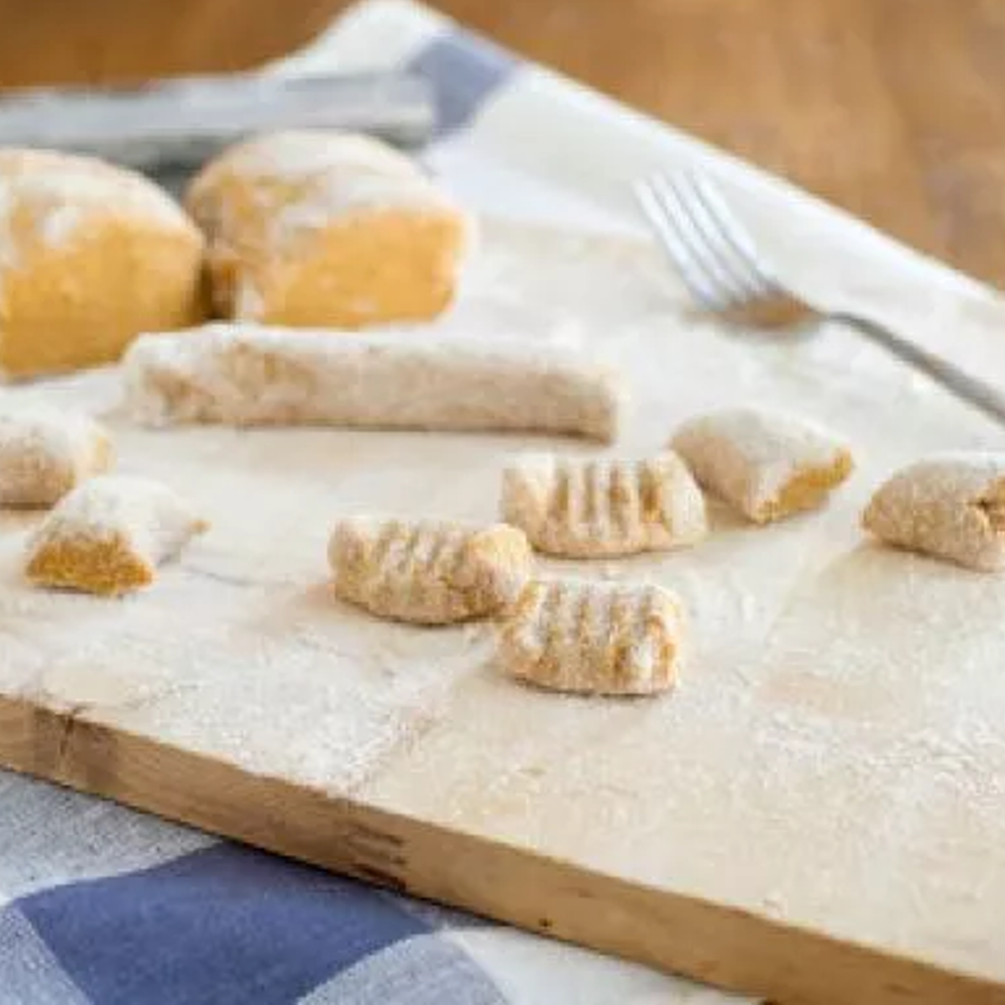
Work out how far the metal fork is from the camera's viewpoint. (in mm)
Around 774 millimetres.

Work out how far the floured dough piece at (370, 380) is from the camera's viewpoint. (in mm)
Around 717 millimetres.

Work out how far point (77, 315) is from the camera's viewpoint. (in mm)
Around 761 millimetres.

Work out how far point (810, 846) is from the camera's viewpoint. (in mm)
Around 561 millimetres.

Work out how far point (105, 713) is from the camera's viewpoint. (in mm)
Around 606 millimetres.

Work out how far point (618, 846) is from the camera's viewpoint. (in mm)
Around 564 millimetres.

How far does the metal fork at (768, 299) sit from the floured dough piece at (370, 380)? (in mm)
Around 113 millimetres.

